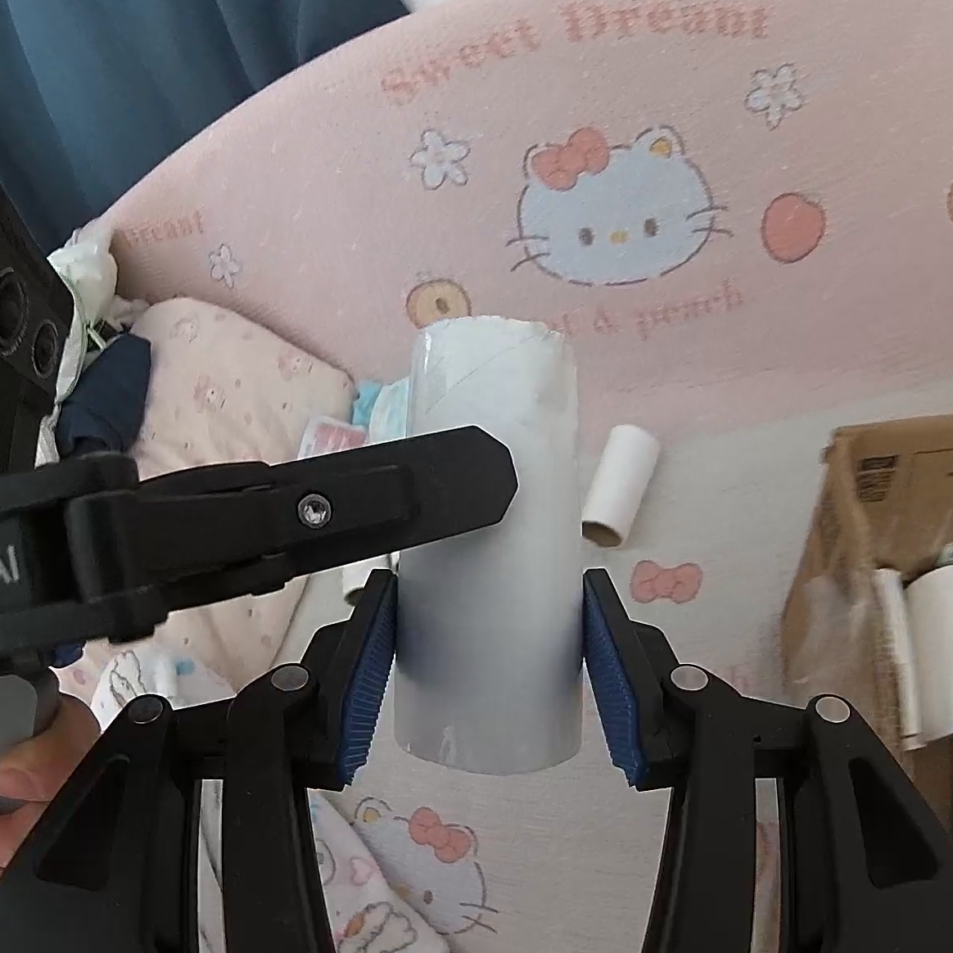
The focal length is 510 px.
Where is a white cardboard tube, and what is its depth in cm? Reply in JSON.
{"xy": [628, 460], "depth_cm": 39.5}
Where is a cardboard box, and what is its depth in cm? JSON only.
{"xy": [905, 493], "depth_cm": 18.2}
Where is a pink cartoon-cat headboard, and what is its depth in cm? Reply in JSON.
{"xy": [737, 172], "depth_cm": 34.6}
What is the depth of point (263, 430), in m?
0.502
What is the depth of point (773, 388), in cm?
42.4
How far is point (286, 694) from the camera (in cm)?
7.1
